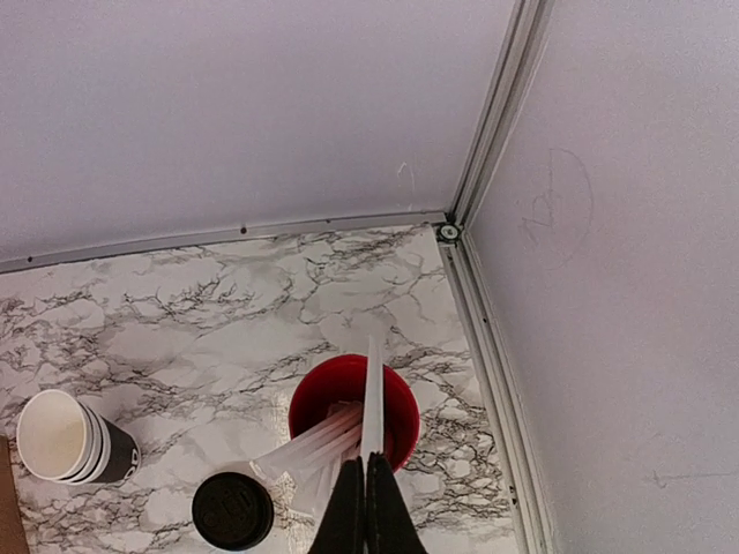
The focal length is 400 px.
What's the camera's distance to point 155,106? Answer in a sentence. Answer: The estimated depth of point 155,106 from the camera is 0.392 meters.
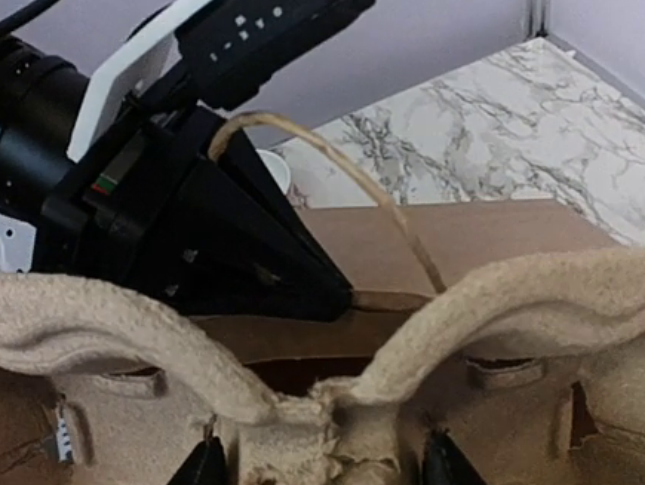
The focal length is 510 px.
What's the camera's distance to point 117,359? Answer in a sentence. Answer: The estimated depth of point 117,359 from the camera is 0.082 meters.
